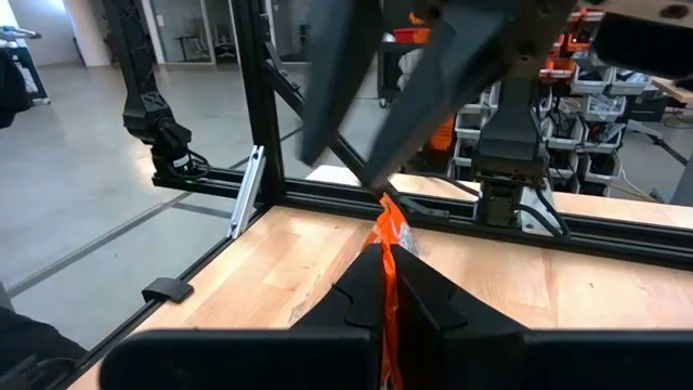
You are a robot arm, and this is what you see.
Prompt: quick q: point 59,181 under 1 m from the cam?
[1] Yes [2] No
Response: [2]

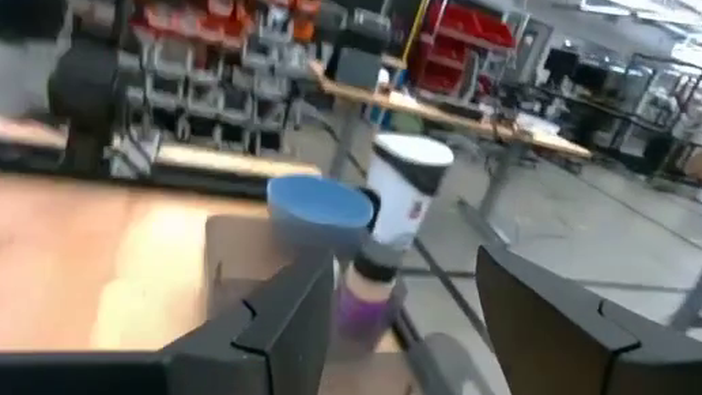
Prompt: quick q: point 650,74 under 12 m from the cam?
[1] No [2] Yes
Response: [2]

